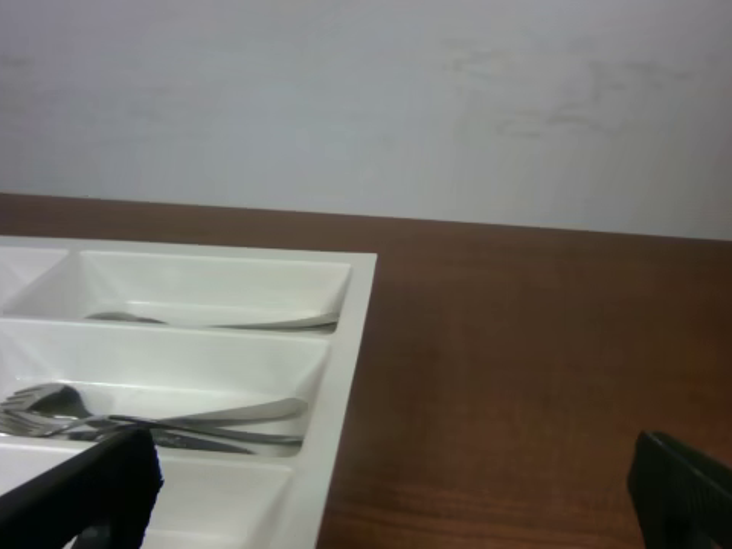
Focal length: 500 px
Operator: Looking down the gripper's axis, how far ahead of the tips is the tray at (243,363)? (Unit: m)
Robot: 0.211
Operator: Left or right: where is the tray relative to the jaws?
Robot: left
Operator: Which way is the fork at (22,424) from the fingertips, left or right, and how far? (Unit: m)
Robot: 0.230 to the left
Operator: Measured only along the gripper's pointing direction, how far away from the fingertips is the fork at (22,424)? (Unit: m)
Robot: 0.165
